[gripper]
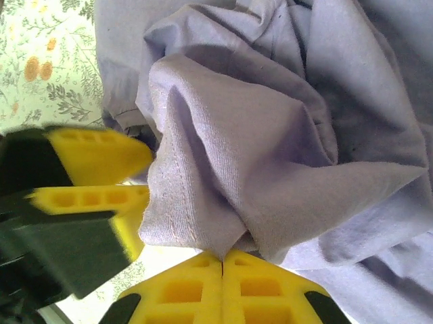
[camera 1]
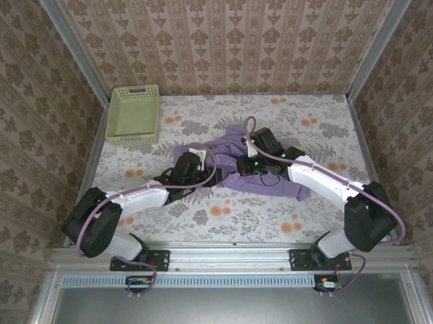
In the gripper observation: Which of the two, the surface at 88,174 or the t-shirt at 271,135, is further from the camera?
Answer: the surface at 88,174
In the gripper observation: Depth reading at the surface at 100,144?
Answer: 17.5 cm
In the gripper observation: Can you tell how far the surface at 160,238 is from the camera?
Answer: 9.5 cm
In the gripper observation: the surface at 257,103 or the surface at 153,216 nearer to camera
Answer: the surface at 153,216
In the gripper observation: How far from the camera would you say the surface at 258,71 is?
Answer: 15.5 cm
